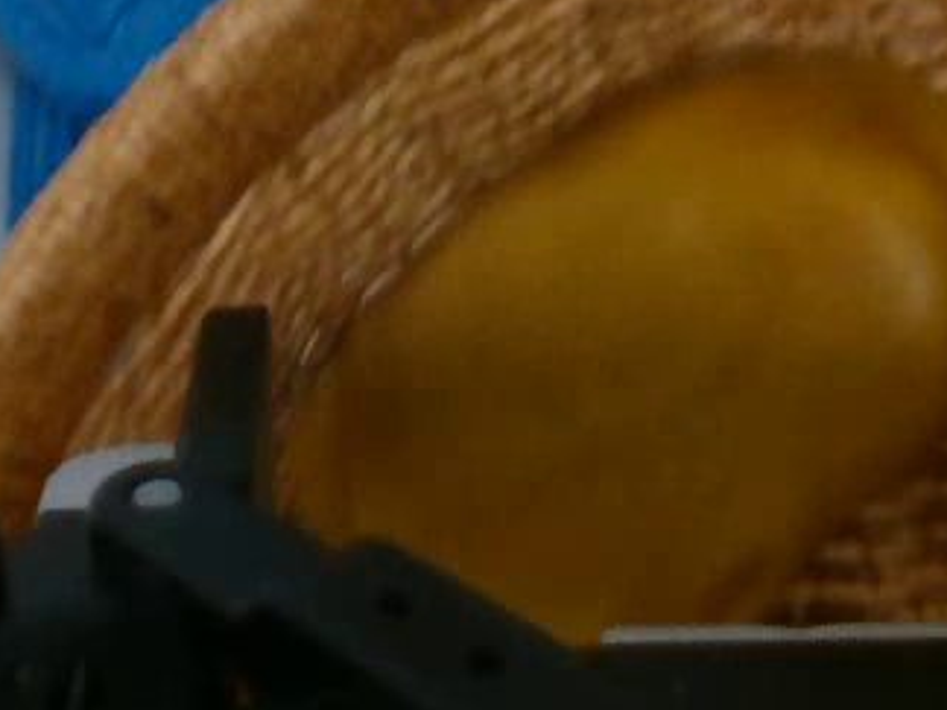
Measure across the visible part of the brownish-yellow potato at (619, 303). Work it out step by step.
Actual span ≈ 5.4 cm
Edge pixels: (505, 179), (829, 529)
Apparent span = √((829 − 505)² + (529 − 179)²) = 477 px
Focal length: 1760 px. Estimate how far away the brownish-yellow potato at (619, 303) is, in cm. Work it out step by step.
Distance = focal length × actual span ÷ apparent span = 1760 × 5.4 ÷ 477 = 19.9 cm
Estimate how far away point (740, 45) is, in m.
0.21
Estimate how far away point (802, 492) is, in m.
0.20
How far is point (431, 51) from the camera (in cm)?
20.4
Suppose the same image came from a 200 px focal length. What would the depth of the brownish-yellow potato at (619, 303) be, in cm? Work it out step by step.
Distance = focal length × actual span ÷ apparent span = 200 × 5.4 ÷ 477 = 2.3 cm
